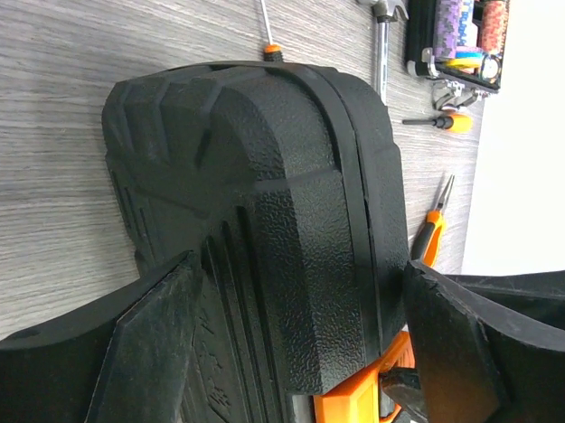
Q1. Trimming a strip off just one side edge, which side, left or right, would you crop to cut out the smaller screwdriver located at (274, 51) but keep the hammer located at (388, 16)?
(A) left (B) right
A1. A

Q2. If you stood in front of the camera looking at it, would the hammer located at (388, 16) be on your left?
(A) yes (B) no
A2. A

